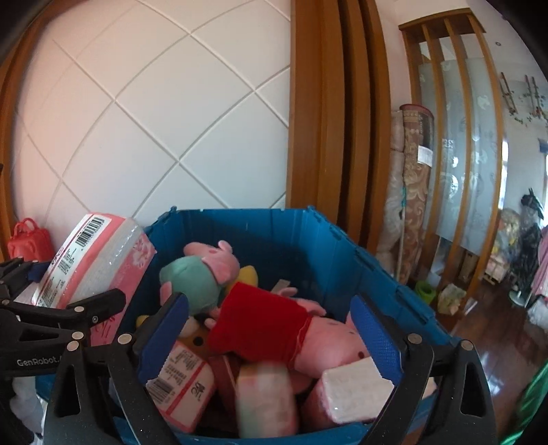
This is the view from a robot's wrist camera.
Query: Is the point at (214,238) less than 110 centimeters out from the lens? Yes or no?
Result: yes
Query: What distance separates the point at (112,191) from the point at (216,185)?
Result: 46.1 centimeters
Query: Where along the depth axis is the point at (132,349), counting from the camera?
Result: 6.0 centimeters
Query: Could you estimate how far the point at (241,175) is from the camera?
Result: 84.2 centimeters
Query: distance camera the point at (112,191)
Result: 69.2 centimeters
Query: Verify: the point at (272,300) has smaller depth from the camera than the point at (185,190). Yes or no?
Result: yes
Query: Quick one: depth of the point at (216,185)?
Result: 82.6 centimeters
